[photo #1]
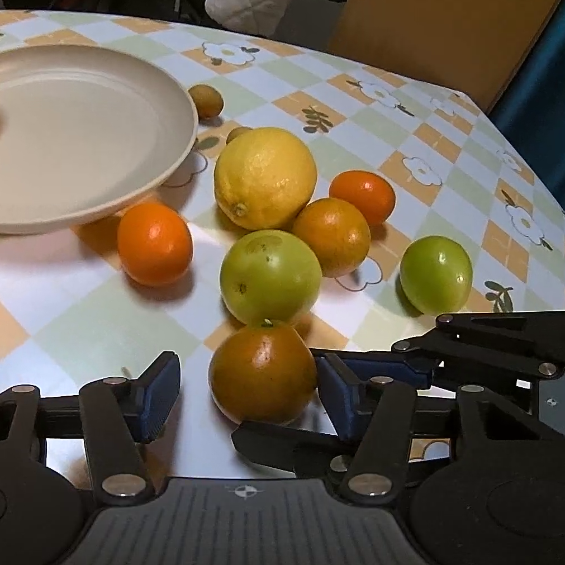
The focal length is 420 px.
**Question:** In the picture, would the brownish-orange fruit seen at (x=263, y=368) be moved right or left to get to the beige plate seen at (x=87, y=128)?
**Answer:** left

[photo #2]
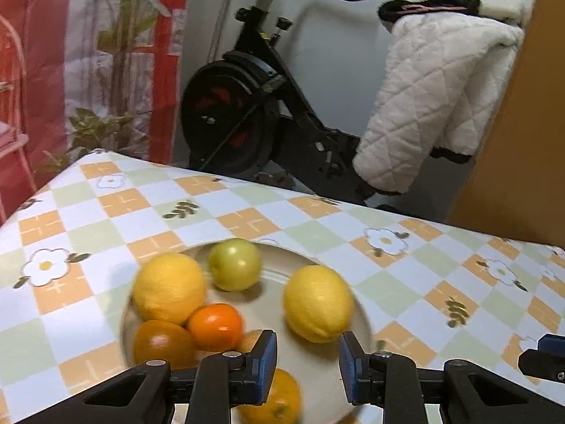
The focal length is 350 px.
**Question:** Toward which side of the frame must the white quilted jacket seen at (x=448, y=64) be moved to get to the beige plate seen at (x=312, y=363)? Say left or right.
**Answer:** left

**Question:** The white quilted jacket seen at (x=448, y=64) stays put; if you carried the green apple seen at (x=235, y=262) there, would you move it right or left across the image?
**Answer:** right

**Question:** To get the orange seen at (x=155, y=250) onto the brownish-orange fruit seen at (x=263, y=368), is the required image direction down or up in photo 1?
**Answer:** down

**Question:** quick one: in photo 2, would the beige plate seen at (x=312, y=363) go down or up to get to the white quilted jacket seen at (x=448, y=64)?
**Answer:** up

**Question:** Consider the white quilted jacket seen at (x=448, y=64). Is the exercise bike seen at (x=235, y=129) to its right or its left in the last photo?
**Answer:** left

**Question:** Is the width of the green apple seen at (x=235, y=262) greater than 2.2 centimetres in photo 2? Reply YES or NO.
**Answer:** YES

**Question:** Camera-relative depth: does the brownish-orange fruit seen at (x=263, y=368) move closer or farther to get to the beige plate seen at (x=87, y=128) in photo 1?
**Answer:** farther

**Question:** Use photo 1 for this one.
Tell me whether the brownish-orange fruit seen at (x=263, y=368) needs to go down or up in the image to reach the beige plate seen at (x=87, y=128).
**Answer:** up

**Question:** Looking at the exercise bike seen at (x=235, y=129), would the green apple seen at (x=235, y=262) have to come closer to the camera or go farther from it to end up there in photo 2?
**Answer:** farther

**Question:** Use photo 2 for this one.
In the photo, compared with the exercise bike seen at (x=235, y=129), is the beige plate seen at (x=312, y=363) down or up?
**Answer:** down

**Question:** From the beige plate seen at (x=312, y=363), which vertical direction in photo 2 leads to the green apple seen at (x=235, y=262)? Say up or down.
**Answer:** up

